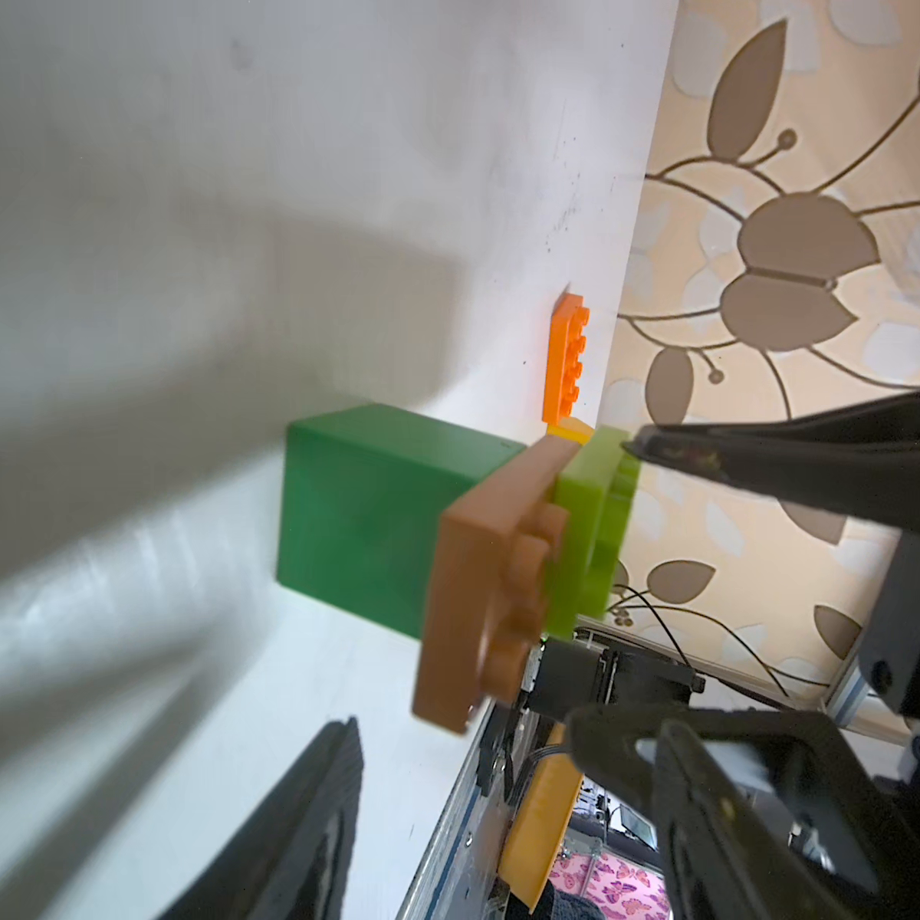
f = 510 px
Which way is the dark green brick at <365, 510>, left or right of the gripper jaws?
left
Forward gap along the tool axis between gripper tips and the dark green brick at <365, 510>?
~1.7 centimeters
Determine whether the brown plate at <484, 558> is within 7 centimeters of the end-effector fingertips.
yes
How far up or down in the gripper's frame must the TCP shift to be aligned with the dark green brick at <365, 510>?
up: 3.8 centimeters
